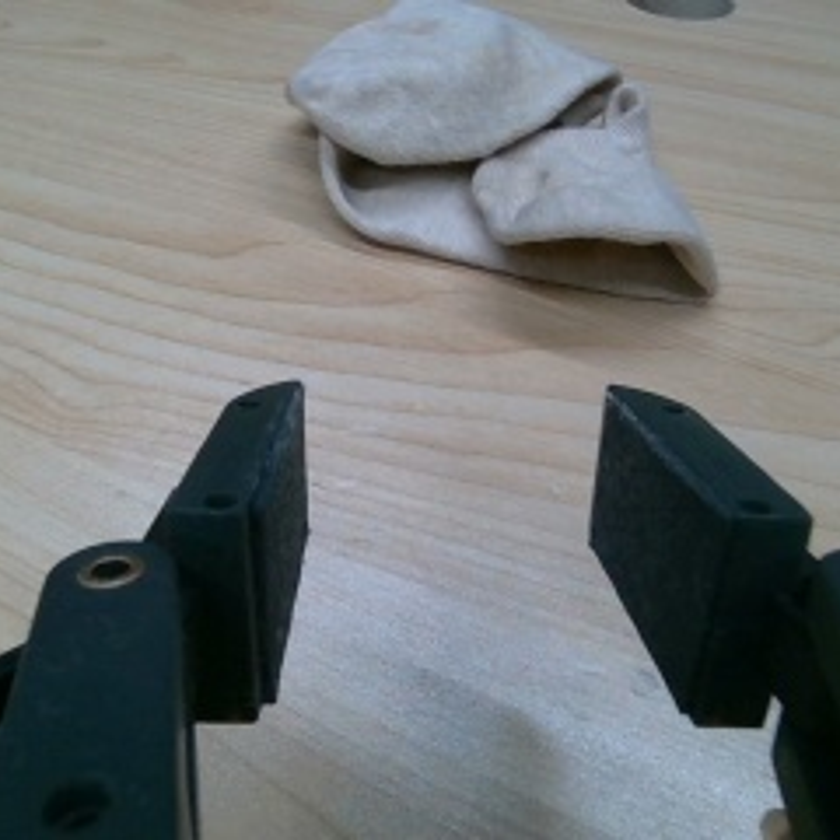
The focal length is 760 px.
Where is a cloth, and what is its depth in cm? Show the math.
Position in the image: (488, 166)
Endpoints: (288, 89), (669, 184)
Span in the image = sqrt((669 - 288)^2 + (184 - 89)^2) = 393 px
Real span: about 10.7 cm
Distance from the camera = focal length * real span / span in the image = 760 * 10.7 / 393 = 20.7 cm
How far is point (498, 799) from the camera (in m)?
0.116
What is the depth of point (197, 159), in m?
0.244
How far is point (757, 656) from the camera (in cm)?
7.4
